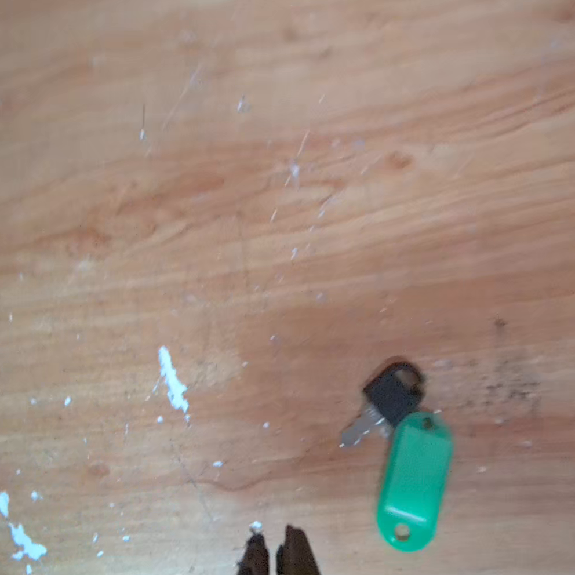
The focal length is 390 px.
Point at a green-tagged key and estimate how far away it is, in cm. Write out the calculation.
Position in the image: (420, 457)
Edge pixels: (385, 475), (444, 488)
Size in pixels = sqrt((444 - 385)^2 + (488 - 475)^2) = 60 px
Real size ≈ 2.1 cm
Depth = focal length * real size / size in pixels = 390 * 2.1 / 60 = 13.7 cm
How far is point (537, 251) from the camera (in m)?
0.16
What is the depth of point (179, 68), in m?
0.20
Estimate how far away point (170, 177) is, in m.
0.19
